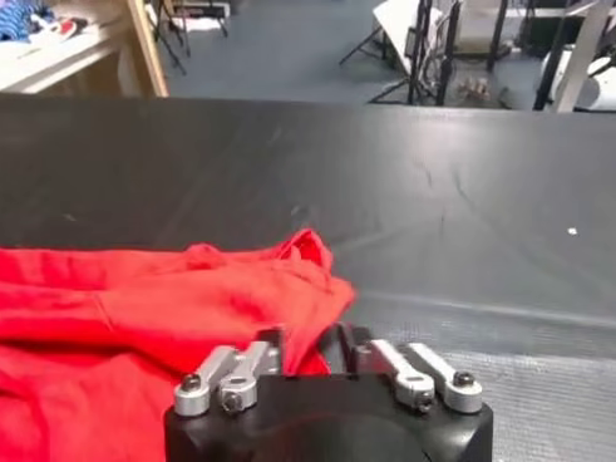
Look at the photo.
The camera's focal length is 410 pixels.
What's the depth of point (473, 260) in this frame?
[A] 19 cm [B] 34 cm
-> B
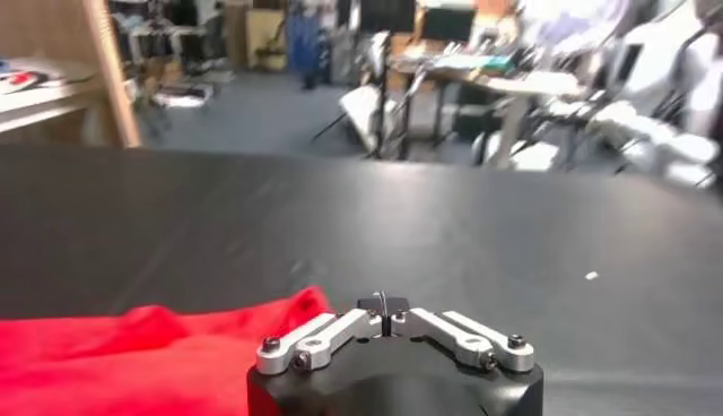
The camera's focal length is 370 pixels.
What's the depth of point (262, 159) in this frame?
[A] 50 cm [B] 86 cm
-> A
